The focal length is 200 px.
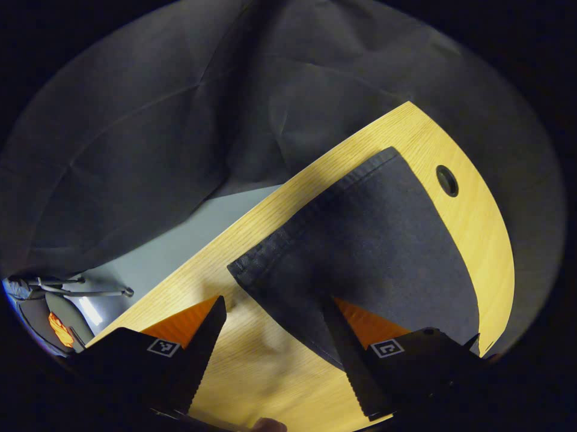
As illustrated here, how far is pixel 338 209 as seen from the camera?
0.143m

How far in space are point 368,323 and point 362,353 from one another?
0.104 ft

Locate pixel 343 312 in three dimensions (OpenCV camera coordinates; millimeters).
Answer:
(38, 73, 110)

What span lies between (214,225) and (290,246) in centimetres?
87.9

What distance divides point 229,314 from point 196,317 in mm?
42

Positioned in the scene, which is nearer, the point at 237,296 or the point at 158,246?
the point at 237,296

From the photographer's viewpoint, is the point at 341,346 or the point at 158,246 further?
the point at 158,246

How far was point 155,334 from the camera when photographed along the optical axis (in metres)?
0.068

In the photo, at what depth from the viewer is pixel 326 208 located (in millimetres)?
142

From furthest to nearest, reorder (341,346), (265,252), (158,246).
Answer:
(158,246), (265,252), (341,346)

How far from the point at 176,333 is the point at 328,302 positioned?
0.109 meters

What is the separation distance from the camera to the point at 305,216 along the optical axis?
0.460 ft

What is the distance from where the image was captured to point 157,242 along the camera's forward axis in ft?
3.028

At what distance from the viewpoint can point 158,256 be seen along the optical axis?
91.4 centimetres

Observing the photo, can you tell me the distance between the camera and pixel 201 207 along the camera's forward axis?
3.079 ft

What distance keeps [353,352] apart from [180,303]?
14.0 centimetres

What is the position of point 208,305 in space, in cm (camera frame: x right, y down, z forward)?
(-5.7, 7.4, 11.7)

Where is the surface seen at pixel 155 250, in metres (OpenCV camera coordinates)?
(-0.776, 0.228, 0.916)

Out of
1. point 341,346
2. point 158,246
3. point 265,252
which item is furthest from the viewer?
point 158,246

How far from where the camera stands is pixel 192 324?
89 millimetres

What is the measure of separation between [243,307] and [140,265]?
1.188 m

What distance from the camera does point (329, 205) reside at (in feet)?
0.468
